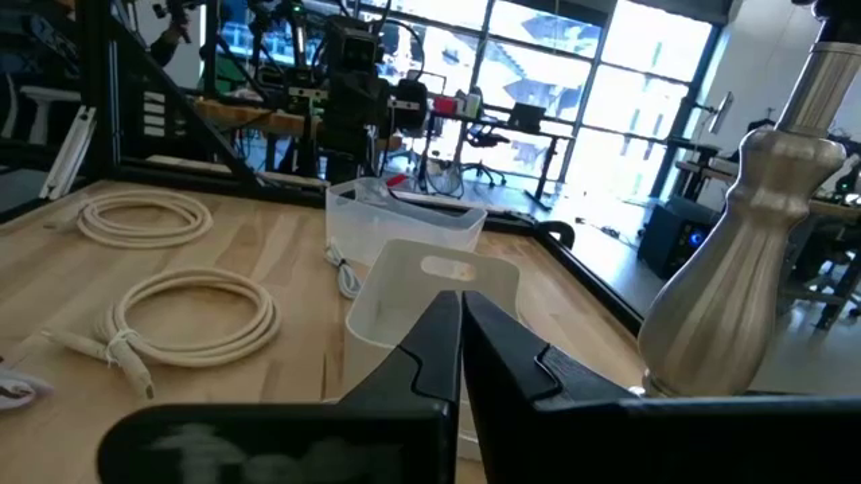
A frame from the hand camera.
is the white bin at (401, 288) on the gripper's right side
Reply YES or NO. Answer: NO
What's the remaining forward stroke to the white bin at (401, 288)? Reply in plain English. Answer: In the gripper's forward direction, the gap from the tips to the white bin at (401, 288) measures 30.3 centimeters.
